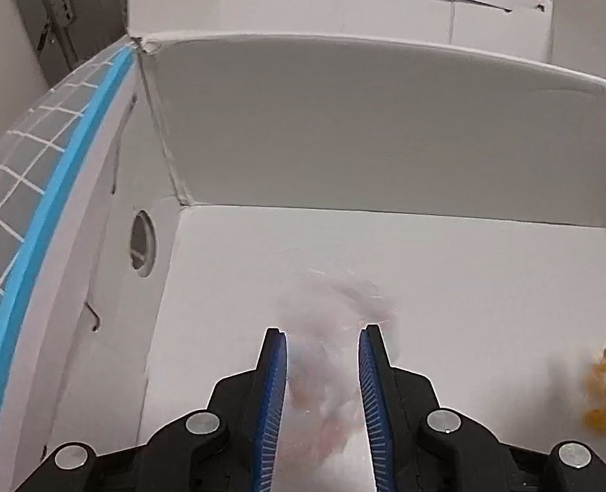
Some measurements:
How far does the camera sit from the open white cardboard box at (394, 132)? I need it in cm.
21.6

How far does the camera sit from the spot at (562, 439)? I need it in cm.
18.7

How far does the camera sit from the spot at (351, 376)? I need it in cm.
21.1

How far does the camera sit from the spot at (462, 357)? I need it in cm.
21.7

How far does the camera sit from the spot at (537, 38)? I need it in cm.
36.7

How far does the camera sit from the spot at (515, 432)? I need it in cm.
19.2

